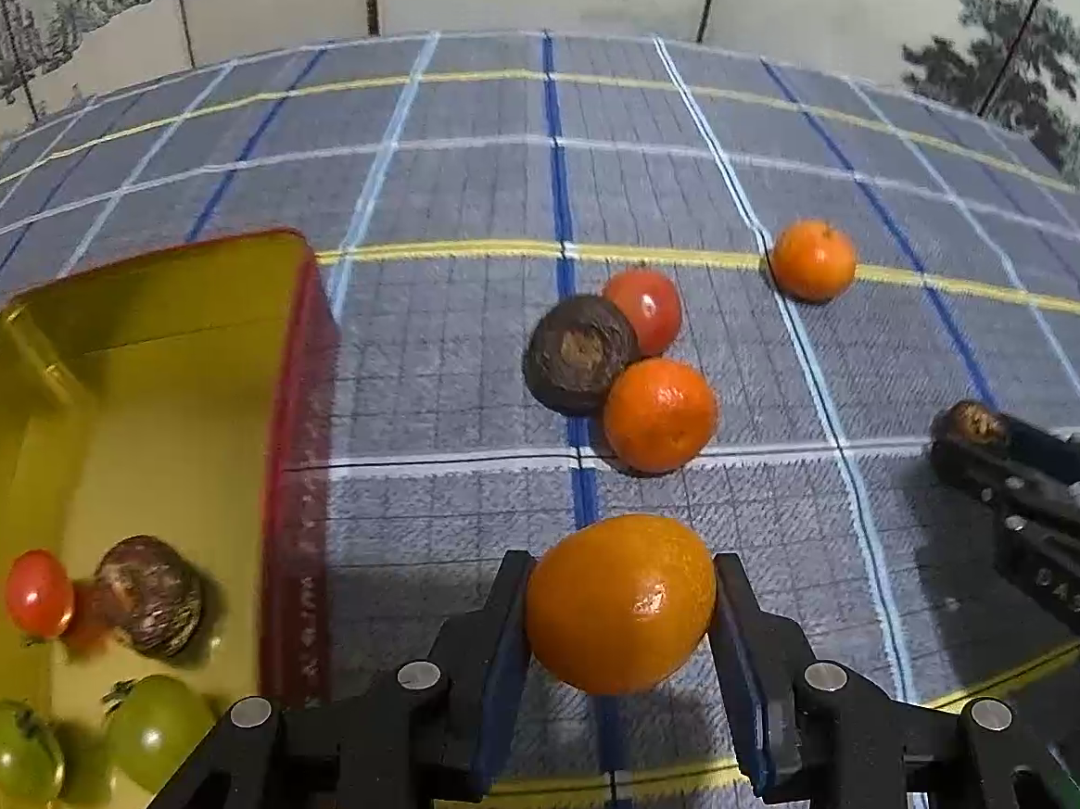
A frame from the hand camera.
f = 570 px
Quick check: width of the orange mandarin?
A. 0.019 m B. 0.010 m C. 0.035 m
C
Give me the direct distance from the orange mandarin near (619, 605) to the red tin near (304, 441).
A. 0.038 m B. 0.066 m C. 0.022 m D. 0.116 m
D
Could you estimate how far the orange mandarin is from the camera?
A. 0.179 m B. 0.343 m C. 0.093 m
C
